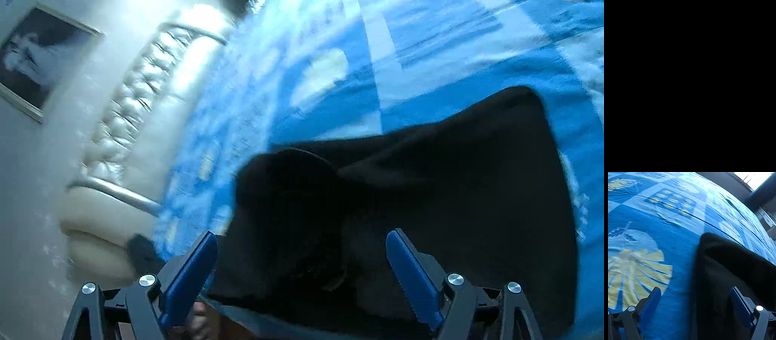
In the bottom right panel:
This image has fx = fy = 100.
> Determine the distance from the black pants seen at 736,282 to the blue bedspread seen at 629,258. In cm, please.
16.7
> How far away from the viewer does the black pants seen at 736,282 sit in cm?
14.2
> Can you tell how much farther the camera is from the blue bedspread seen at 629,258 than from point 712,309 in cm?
2.3
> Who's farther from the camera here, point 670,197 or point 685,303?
point 670,197
